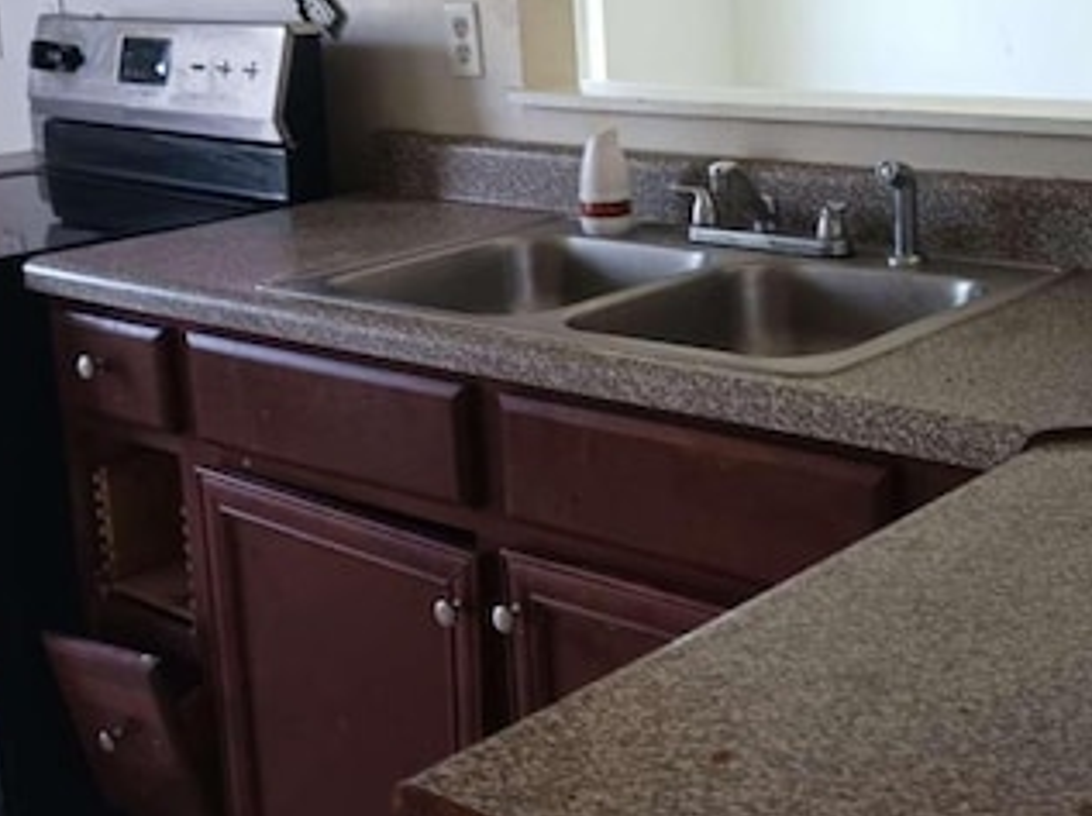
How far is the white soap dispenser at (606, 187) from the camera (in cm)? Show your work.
Edge pixels: (606, 127), (606, 234)
True size ≈ 14.6 cm
Size in pixels = 234 − 127 = 107 px
Focal length ≈ 1700 px
Distance from the camera = focal length × true size ÷ size in pixels = 1700 × 14.6 ÷ 107 = 232.0 cm
